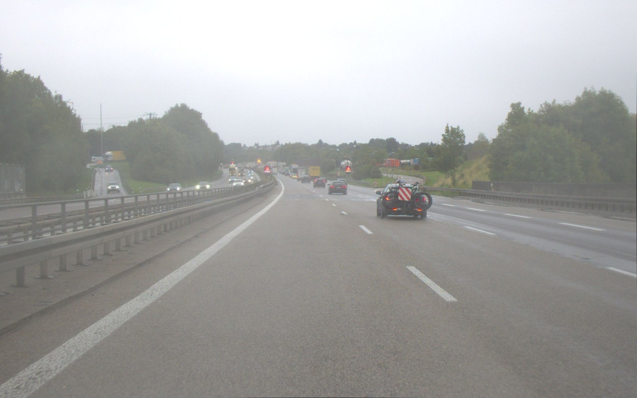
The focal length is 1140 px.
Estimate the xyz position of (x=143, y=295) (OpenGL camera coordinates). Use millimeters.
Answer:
(-2402, -1388, -15801)

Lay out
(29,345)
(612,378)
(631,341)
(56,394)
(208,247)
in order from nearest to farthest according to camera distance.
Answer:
(56,394) < (612,378) < (29,345) < (631,341) < (208,247)

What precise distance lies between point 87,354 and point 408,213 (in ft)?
111

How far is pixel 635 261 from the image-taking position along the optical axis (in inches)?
923

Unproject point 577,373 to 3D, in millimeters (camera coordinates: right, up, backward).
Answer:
(2183, -1485, -9508)

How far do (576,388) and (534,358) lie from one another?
143 centimetres

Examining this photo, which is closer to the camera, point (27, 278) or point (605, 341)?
point (605, 341)

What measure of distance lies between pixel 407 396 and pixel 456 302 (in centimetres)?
692

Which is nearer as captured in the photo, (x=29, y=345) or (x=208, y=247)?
(x=29, y=345)

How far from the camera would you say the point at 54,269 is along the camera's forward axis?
16600mm

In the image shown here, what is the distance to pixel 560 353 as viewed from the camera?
34.6 ft

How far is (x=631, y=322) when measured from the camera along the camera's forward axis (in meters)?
13.1

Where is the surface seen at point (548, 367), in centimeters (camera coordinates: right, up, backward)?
(198, -146, -969)

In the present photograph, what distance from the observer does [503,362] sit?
9985 millimetres

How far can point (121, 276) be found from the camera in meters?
18.1

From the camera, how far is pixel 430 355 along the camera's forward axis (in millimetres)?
10331

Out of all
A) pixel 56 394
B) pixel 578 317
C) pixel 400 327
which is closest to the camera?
pixel 56 394

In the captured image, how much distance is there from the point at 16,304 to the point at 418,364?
5972mm

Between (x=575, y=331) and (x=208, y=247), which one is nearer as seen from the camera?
(x=575, y=331)

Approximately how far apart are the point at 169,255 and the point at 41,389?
14.6 metres

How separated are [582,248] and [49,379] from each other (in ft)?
67.1

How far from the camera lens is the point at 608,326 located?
12704 millimetres

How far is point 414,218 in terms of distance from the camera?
1724 inches
